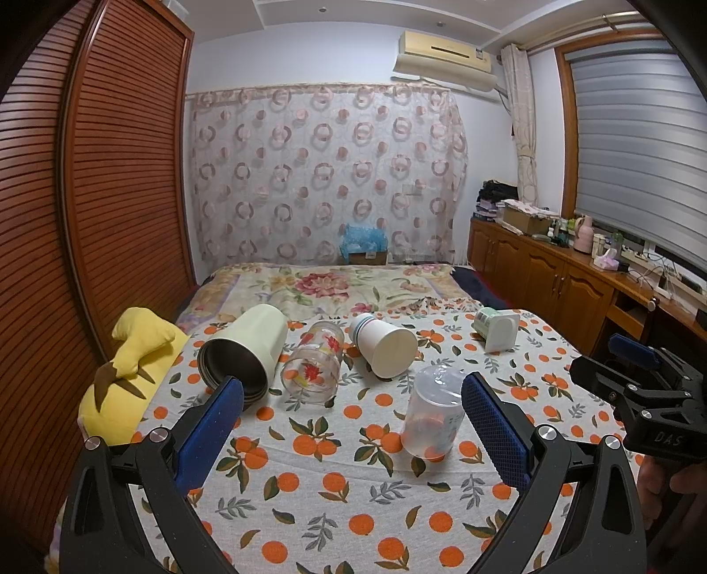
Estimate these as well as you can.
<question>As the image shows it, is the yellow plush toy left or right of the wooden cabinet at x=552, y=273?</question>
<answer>Left.</answer>
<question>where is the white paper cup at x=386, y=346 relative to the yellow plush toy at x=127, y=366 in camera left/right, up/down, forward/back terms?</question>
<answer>49.1 centimeters right, 7.6 centimeters up, 6.8 centimeters back.</answer>
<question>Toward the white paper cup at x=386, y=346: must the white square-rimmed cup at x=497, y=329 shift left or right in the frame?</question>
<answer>Left.</answer>
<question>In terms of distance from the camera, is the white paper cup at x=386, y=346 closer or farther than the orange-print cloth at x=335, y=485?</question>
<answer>Farther.</answer>
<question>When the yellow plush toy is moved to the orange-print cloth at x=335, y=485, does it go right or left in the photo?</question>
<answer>Right.</answer>
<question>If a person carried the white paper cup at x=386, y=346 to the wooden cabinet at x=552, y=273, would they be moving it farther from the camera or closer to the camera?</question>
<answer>Farther.</answer>
